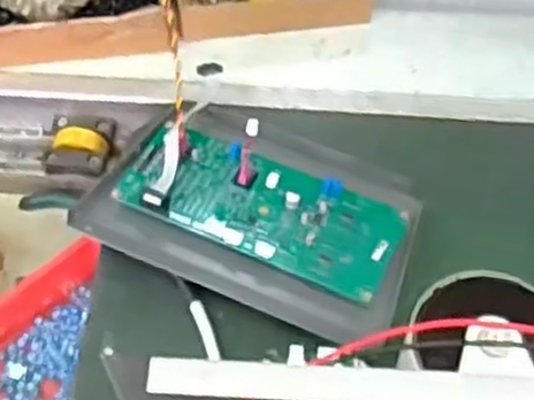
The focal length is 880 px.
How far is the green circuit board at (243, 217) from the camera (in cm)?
63.3
